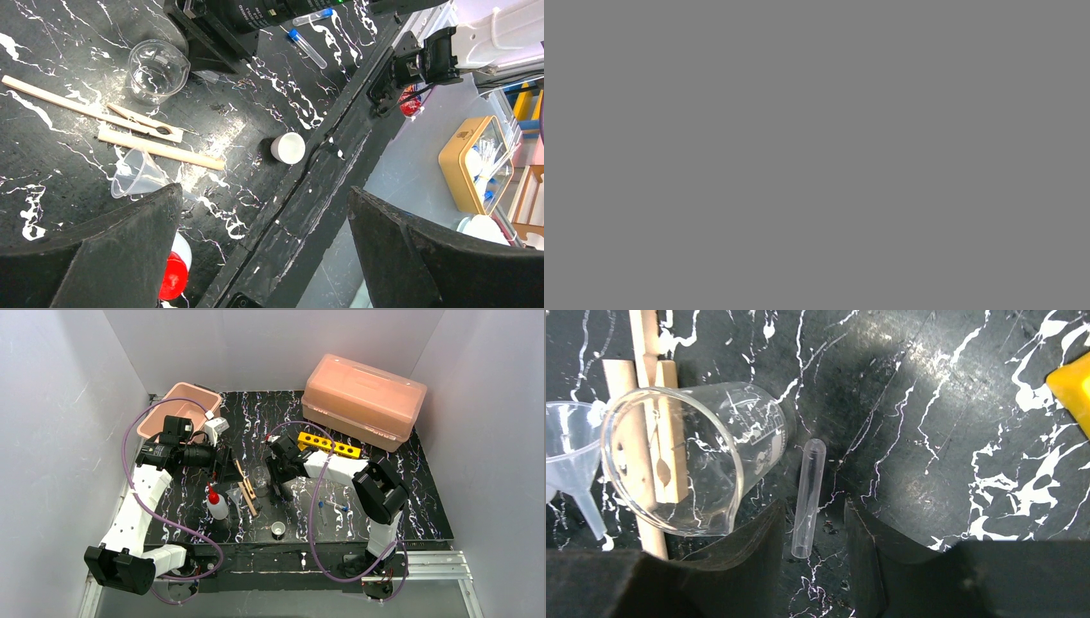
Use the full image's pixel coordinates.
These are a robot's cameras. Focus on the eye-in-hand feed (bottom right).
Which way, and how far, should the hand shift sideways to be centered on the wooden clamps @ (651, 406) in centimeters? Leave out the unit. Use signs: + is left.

8.7

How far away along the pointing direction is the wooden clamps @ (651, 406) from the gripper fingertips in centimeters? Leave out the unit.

4.6

